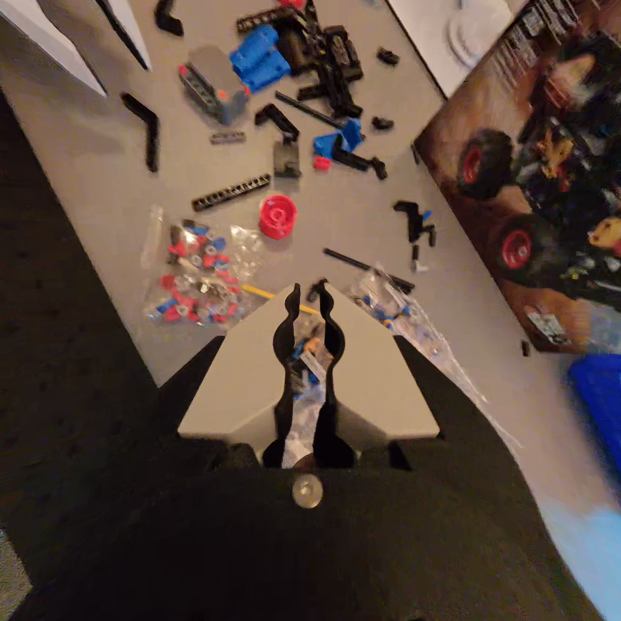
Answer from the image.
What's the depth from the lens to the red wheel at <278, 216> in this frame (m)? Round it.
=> It's about 0.22 m away.
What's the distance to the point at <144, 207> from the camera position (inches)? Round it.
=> 8 in.
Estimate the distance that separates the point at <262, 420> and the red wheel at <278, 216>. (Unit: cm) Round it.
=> It comes to 19 cm.
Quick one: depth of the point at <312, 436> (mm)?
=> 205 mm from the camera.
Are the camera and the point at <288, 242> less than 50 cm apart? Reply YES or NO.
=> YES
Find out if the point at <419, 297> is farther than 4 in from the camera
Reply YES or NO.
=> YES
